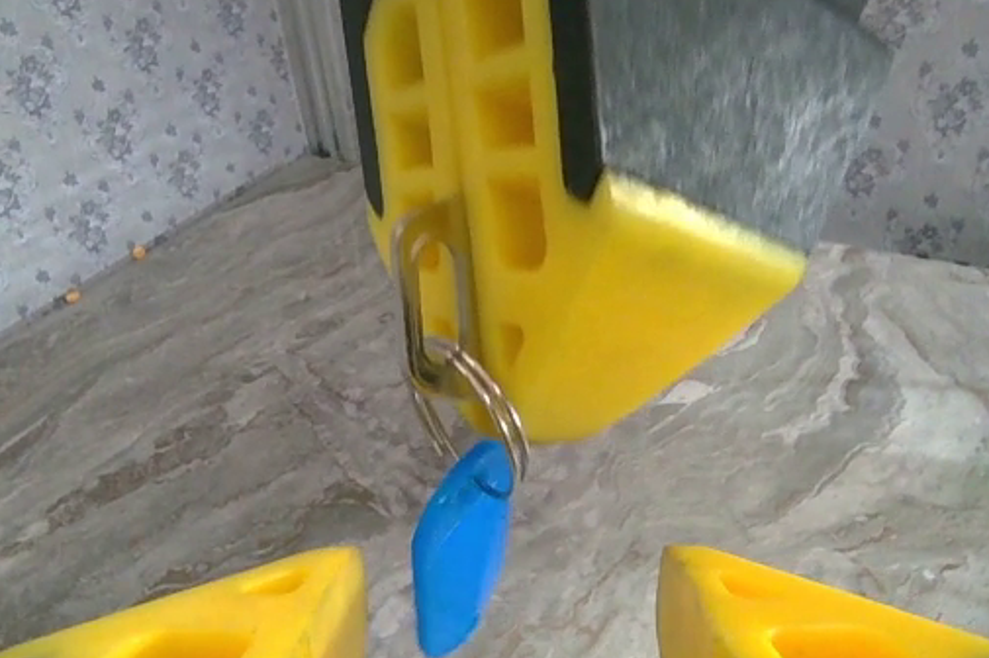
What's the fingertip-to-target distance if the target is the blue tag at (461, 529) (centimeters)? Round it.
About 1 cm from the blue tag at (461, 529).

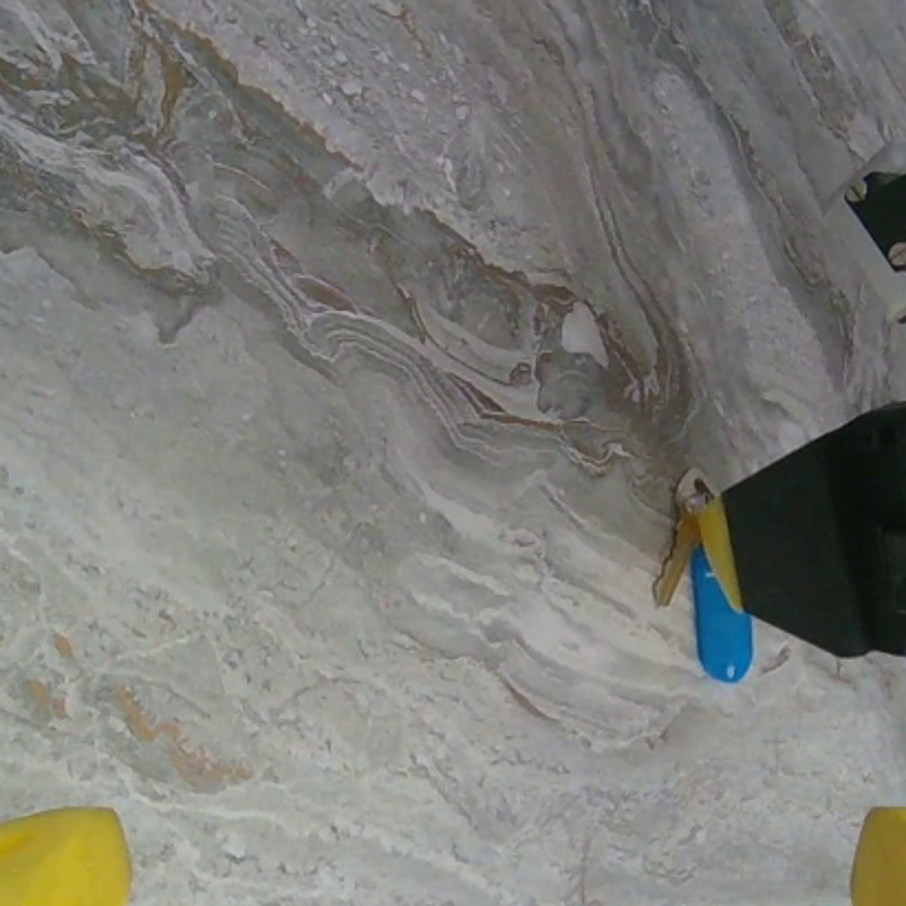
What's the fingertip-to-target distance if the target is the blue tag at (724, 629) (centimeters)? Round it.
About 22 cm from the blue tag at (724, 629).

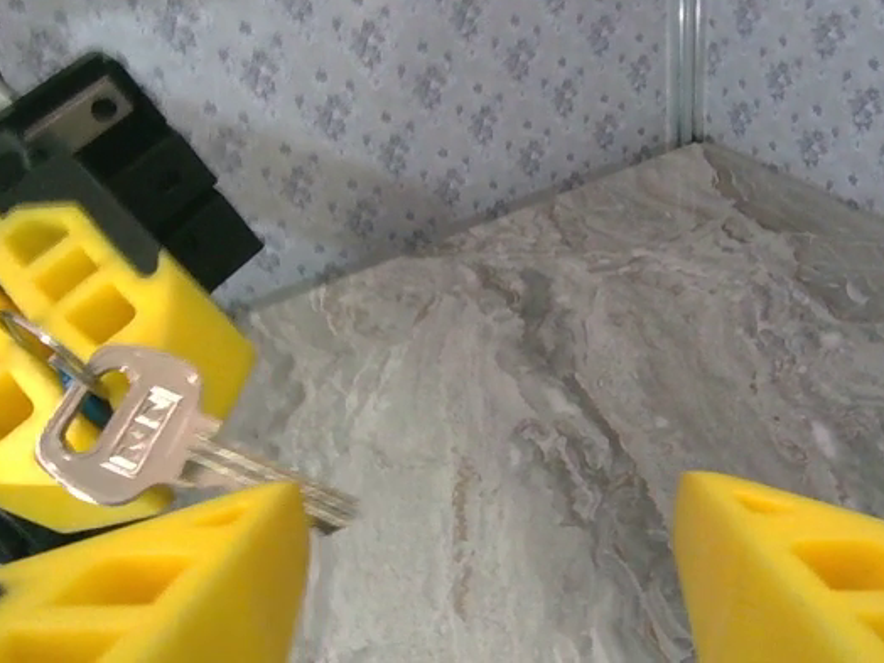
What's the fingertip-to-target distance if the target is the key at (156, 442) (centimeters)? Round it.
About 6 cm from the key at (156, 442).

